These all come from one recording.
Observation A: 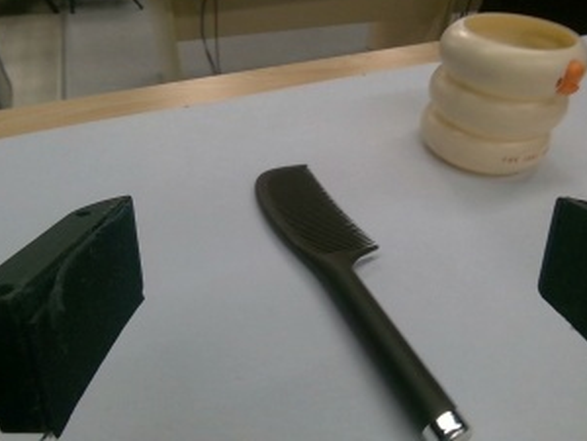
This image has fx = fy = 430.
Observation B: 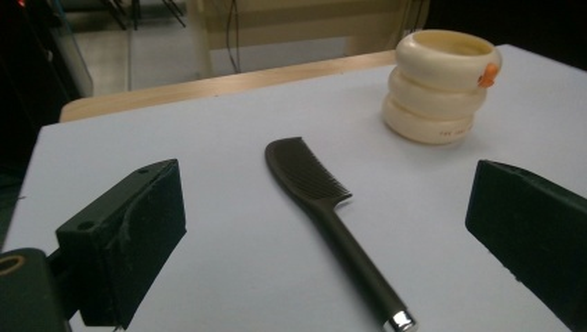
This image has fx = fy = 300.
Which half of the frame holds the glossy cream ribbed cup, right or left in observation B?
right

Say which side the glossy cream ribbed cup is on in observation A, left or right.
right

